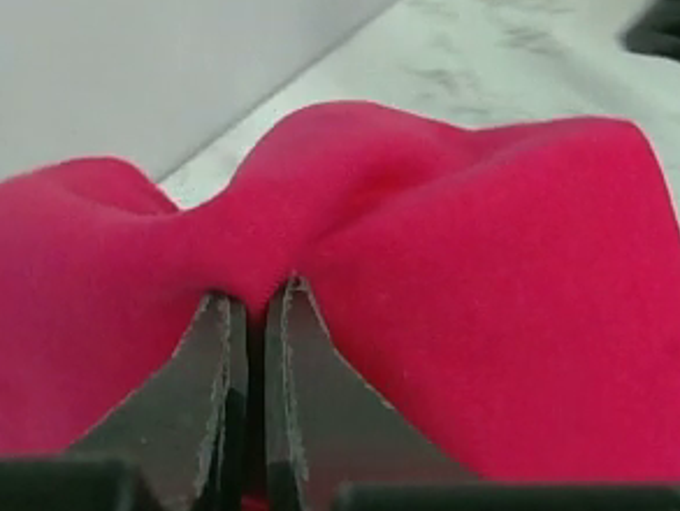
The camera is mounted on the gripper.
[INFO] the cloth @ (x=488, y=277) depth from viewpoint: 164 mm
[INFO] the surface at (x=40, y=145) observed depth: 579 mm
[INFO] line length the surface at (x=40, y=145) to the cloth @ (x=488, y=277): 477 mm
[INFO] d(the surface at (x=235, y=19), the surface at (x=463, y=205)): 504 mm
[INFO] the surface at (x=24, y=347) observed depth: 167 mm
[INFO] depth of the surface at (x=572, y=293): 173 mm
